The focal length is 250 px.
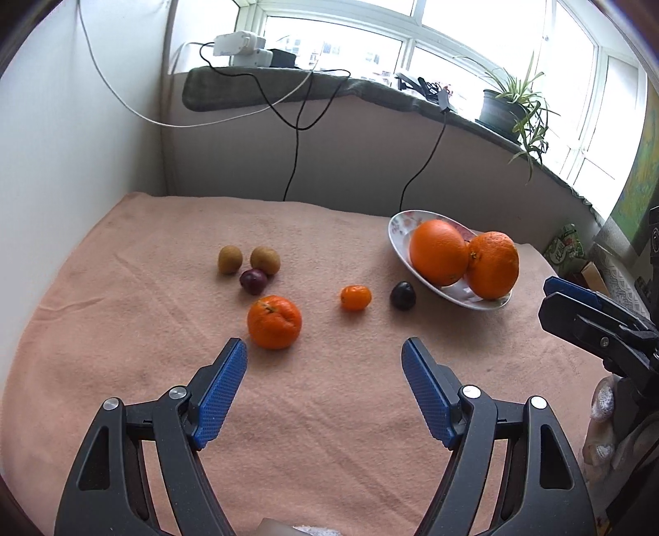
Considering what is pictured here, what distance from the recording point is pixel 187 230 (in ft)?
0.865

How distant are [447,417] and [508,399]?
0.615ft

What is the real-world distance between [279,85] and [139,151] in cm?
26.0

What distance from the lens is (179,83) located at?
0.297m

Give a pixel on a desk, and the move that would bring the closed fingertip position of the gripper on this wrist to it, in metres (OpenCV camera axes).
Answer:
(144, 256), offset (-0.193, -0.054, 0.091)

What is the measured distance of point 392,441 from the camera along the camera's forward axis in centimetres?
14.3

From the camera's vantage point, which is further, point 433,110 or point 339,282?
point 433,110

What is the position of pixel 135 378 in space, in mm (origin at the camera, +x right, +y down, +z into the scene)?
(-139, 76, 135)

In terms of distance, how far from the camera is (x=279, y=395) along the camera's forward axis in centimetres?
15.7

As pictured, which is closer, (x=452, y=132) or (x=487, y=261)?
(x=487, y=261)

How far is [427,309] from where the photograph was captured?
0.244m

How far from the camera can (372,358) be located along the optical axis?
0.638 feet

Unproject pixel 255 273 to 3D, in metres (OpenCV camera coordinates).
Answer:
(-0.061, -0.001, 0.219)

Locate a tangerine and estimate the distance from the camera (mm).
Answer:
[274,323], 173 mm

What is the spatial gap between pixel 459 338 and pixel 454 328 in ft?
0.040

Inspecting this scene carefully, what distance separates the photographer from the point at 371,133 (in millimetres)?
405

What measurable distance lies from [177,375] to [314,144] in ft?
1.349

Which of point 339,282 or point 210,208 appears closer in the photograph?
point 339,282

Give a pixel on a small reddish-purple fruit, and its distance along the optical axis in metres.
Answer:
(253, 281), 0.214 metres

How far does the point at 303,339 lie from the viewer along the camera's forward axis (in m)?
0.197
